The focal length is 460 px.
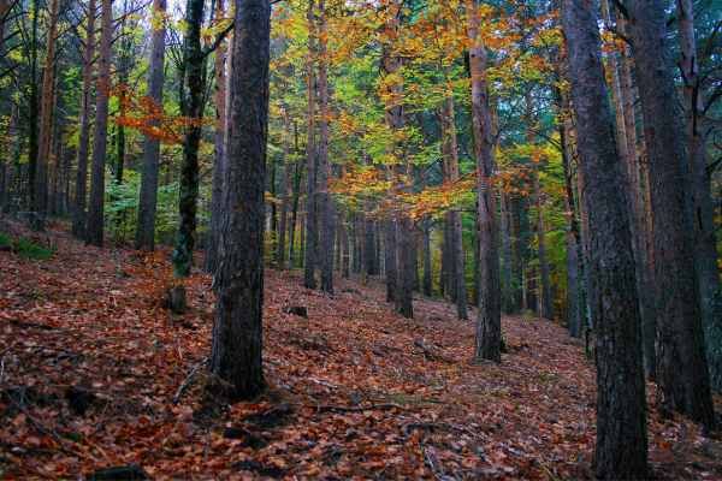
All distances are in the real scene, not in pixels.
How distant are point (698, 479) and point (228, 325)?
5.53 meters

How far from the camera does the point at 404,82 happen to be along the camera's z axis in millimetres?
16547

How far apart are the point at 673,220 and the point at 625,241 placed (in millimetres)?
3907

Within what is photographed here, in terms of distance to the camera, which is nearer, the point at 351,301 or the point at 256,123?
the point at 256,123

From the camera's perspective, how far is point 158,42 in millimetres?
14500

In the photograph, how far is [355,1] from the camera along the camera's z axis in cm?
1031

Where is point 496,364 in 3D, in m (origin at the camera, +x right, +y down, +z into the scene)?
(3.01, 2.77, 10.27)

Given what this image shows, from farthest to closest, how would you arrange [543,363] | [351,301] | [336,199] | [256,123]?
1. [336,199]
2. [351,301]
3. [543,363]
4. [256,123]

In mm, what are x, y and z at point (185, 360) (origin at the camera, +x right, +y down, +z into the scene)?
(-2469, 1688, 6500)

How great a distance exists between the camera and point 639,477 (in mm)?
4582

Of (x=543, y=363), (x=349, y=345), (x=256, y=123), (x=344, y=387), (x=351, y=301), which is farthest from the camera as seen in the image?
(x=351, y=301)

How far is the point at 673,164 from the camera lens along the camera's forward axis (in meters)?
7.62

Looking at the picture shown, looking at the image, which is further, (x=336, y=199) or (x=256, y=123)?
(x=336, y=199)

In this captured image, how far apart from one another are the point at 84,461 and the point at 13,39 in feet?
99.0

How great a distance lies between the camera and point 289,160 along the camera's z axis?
2638cm

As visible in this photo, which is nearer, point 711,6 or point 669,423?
point 669,423

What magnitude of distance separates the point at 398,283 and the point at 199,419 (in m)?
11.1

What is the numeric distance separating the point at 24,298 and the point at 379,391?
6.04 meters

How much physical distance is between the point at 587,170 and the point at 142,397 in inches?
218

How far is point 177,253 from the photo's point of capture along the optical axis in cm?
809

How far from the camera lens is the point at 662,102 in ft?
25.5

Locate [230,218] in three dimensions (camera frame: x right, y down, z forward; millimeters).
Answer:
(-1599, -273, 5645)

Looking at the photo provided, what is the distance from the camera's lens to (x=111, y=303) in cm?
838
